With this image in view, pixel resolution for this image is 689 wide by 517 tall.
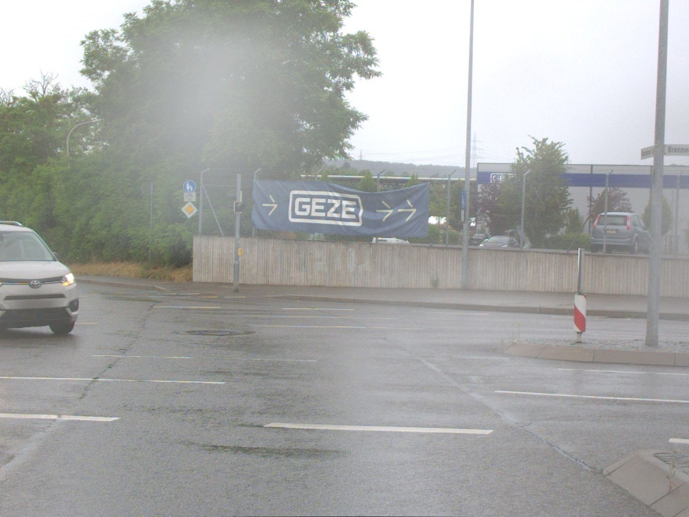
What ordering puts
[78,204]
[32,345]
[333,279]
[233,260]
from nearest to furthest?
[32,345] → [333,279] → [233,260] → [78,204]

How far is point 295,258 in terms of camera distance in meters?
44.3

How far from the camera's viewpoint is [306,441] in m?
11.1

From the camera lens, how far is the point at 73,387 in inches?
591

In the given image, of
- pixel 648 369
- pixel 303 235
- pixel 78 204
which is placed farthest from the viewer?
pixel 78 204

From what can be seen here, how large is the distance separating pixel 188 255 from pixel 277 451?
141ft

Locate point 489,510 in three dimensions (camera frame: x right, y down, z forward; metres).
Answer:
(0.80, 1.38, 8.16)

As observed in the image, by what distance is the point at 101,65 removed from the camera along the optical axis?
67.1 metres

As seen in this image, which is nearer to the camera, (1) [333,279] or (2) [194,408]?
(2) [194,408]

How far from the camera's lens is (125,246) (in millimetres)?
65506

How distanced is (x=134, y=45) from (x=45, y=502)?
52464mm

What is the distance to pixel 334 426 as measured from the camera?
39.4 ft

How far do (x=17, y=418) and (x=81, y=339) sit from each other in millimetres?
9594

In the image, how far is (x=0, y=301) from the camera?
22.4 meters

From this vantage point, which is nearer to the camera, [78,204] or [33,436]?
[33,436]

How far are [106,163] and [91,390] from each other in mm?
58759

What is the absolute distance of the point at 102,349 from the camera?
20083mm

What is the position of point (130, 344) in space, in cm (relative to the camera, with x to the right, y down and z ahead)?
(-302, 120, 2084)

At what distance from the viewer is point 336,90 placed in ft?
160

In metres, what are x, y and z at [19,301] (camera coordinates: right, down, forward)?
(-4.91, 0.65, 22.28)

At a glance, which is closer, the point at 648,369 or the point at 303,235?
the point at 648,369

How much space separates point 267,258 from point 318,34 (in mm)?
8420

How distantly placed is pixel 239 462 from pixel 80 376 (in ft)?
21.6
